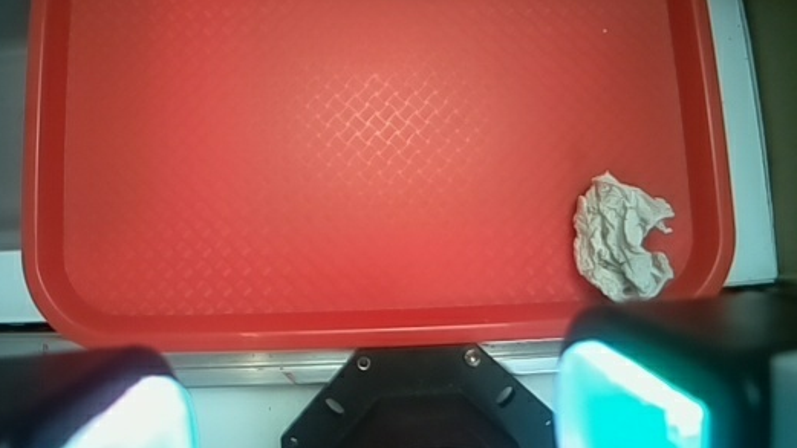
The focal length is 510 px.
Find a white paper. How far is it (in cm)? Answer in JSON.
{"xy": [617, 213], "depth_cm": 30.0}
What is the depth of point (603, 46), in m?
0.32
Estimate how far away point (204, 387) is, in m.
0.30
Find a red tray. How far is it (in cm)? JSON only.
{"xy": [299, 155], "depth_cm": 31.0}
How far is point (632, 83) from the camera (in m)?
0.32
